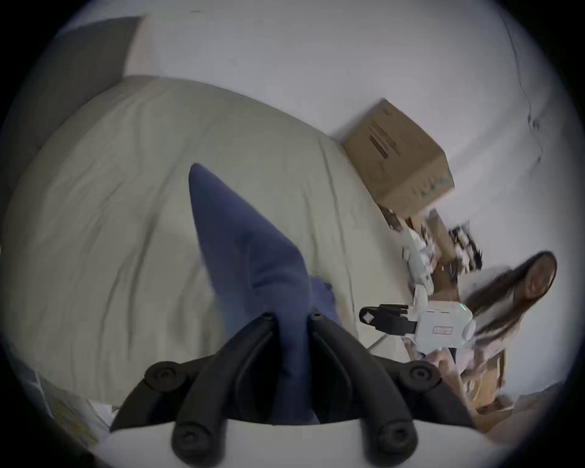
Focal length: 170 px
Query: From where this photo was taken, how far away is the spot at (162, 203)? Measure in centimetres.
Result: Maybe 26.7 cm.
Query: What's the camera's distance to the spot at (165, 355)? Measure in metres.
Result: 0.161 m.
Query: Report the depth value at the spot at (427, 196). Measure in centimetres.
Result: Depth: 90.3 cm.
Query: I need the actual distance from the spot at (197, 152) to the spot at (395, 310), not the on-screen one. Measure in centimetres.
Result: Roughly 57.8 cm in a straight line.
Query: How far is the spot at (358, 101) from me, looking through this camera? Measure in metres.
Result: Somewhere near 0.866 m.
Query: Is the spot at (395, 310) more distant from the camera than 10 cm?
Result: Yes
